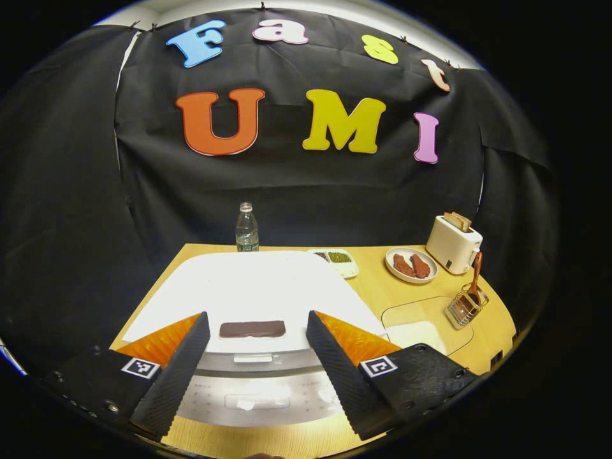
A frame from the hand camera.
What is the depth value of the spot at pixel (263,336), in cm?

14.0

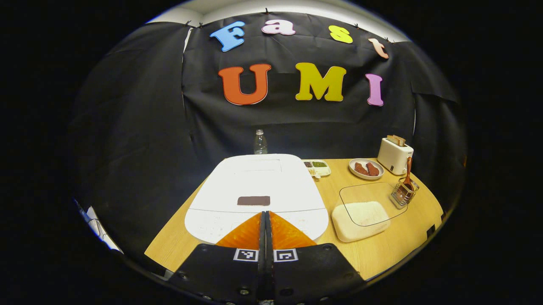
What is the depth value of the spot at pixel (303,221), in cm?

14.3

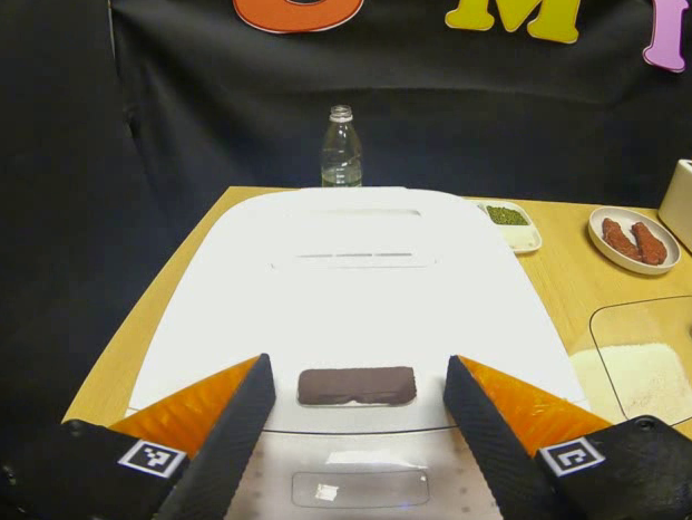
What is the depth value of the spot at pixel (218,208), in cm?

59.6

